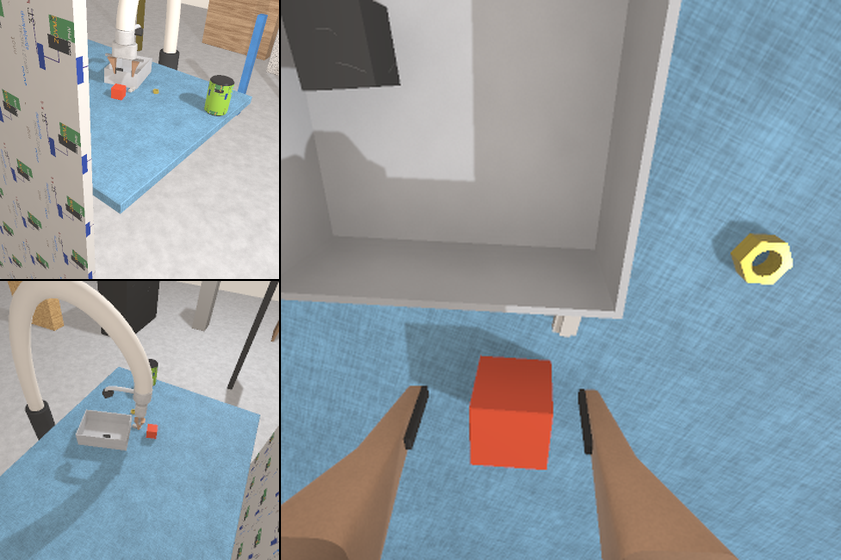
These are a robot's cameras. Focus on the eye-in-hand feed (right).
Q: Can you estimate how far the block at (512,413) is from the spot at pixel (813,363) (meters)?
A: 0.158 metres
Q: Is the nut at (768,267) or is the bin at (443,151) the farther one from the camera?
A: The nut
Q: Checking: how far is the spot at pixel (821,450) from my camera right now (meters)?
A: 0.247 metres
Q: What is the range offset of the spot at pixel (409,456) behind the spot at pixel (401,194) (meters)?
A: 0.080 metres
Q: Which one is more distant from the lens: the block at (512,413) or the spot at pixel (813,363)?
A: The spot at pixel (813,363)
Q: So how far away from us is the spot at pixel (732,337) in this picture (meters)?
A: 0.206 metres
